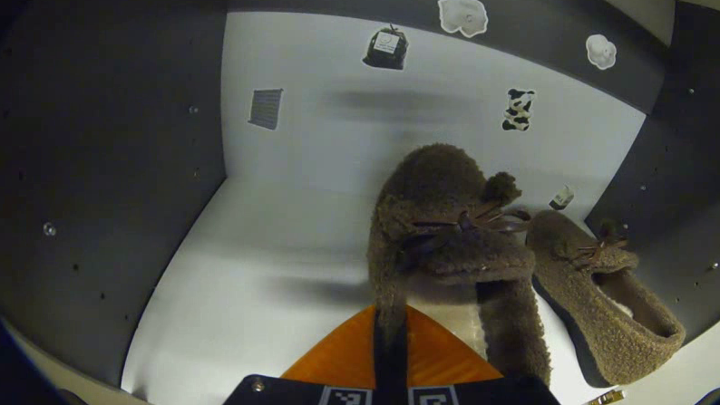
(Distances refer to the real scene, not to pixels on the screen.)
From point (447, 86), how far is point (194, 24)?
0.21m

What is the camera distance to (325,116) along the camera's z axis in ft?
0.82

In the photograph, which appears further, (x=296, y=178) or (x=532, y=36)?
(x=296, y=178)

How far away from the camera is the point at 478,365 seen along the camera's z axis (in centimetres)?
8.2

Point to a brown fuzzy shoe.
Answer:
[443,227]

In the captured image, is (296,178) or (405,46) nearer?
(405,46)

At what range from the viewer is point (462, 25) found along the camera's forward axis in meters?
0.18

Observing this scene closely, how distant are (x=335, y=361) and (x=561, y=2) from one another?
322 millimetres

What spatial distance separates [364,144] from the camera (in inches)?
10.56

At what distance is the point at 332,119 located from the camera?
25.2 cm

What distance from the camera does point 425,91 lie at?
0.23 m

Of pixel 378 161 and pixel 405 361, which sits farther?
pixel 378 161

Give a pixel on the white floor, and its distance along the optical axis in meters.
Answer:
(244, 282), 0.195 meters

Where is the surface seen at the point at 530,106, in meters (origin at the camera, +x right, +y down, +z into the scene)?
(0.158, -0.101, 0.223)

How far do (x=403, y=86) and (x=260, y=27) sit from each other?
13.8 cm

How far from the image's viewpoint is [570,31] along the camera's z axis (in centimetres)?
16.2

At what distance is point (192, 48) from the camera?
0.527 feet

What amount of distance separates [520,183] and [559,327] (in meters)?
0.18

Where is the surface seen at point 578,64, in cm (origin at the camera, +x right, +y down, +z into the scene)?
(20.1, -14.5, 18.4)
